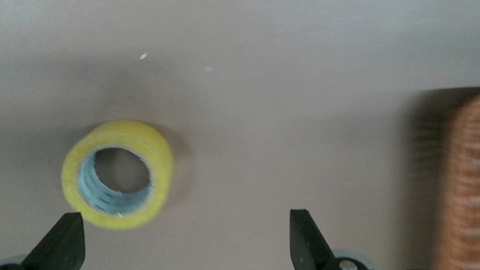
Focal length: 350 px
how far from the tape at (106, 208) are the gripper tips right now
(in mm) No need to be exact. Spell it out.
Two hundred thirty-eight millimetres

